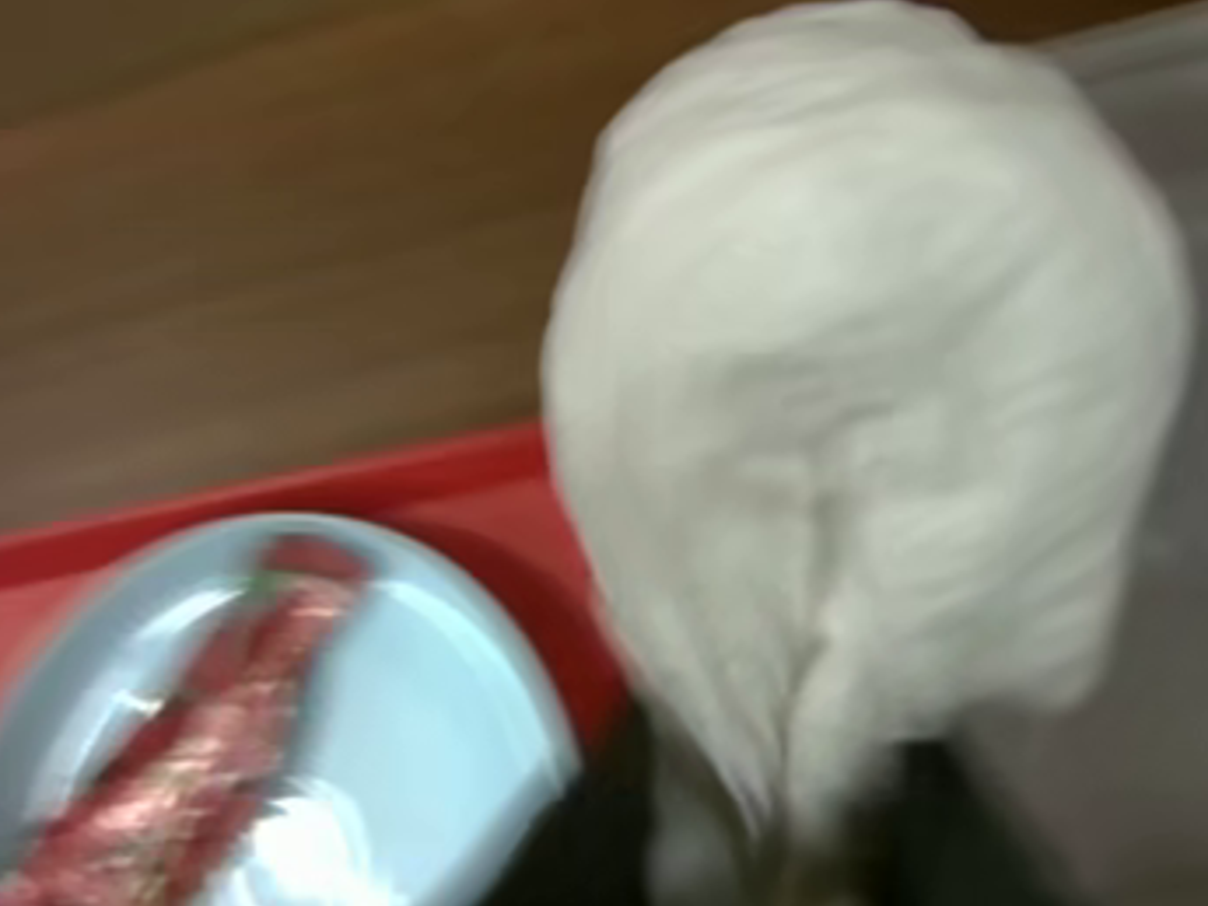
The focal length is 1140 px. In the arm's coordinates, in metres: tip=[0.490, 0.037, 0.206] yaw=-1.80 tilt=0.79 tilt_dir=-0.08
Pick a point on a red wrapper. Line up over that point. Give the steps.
Red wrapper: at (124, 858)
Going straight down, the gripper lands at: (767, 725)
Error right in the picture ≈ -0.206 m
Error up in the picture ≈ -0.037 m
Picture right, in the arm's axes = (cos(yaw), sin(yaw)) = (cos(-1.80), sin(-1.80)) = (-0.227, -0.974)
Picture up, in the arm's axes = (-sin(yaw), cos(yaw)) = (0.974, -0.227)
Move = error right × picture right + error up × picture up = -0.206 × (-0.227, -0.974) + (-0.037) × (0.974, -0.227) = (0.011, 0.209) m
New position = tip + move = (0.490, 0.037) + (0.011, 0.209) = (0.501, 0.246) m
Distance to move = √(0.011² + 0.209²) = 0.209 m
Already lined up (within 0.02 m)? 0.209 ≥ 0.02, so no
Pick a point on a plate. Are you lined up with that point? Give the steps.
Plate: at (435, 753)
Going straight down, the gripper lands at: (767, 725)
Error right in the picture ≈ -0.121 m
Error up in the picture ≈ -0.009 m
Picture right, in the arm's axes = (cos(yaw), sin(yaw)) = (cos(-1.80), sin(-1.80)) = (-0.227, -0.974)
Picture up, in the arm's axes = (-sin(yaw), cos(yaw)) = (0.974, -0.227)
Move = error right × picture right + error up × picture up = -0.121 × (-0.227, -0.974) + (-0.009) × (0.974, -0.227) = (0.019, 0.120) m
New position = tip + move = (0.490, 0.037) + (0.019, 0.120) = (0.509, 0.157) m
Distance to move = √(0.019² + 0.120²) = 0.121 m
Lined up (within 0.02 m)? 0.121 ≥ 0.02, so no
